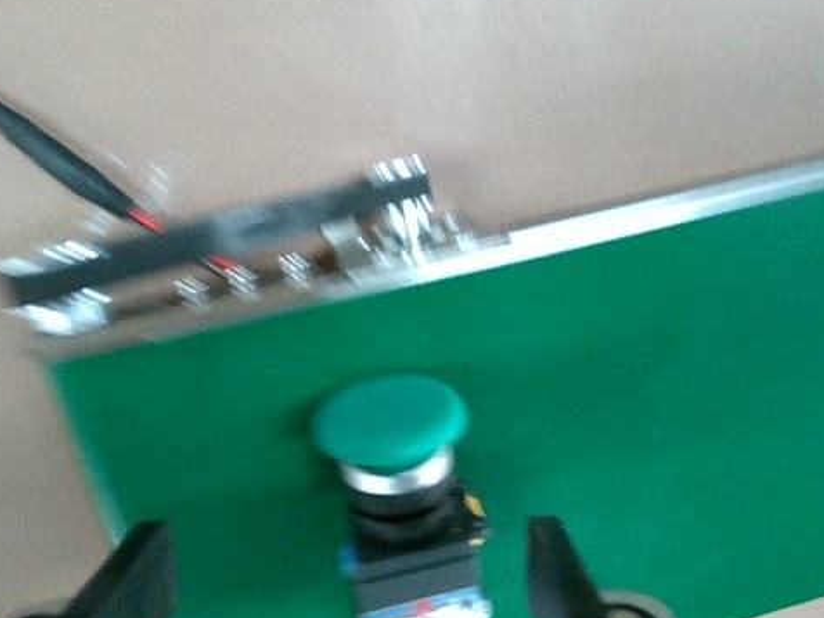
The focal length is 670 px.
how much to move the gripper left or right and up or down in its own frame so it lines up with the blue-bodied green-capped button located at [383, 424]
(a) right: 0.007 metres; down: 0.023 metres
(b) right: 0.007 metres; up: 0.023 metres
(b) right: 0.007 metres; up: 0.023 metres
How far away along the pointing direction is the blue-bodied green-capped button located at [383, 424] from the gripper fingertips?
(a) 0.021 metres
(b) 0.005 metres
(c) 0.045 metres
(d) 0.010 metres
(a) 0.021 metres
